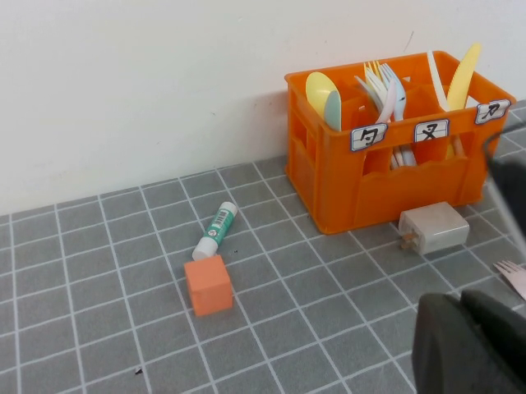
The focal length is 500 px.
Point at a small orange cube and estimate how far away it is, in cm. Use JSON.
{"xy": [207, 275], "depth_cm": 46.0}
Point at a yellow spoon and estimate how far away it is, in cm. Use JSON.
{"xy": [318, 88], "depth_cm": 51.7}
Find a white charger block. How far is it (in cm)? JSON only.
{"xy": [439, 227], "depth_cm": 51.6}
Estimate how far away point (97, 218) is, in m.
0.583
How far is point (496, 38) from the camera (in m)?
0.697
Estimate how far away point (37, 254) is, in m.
0.538
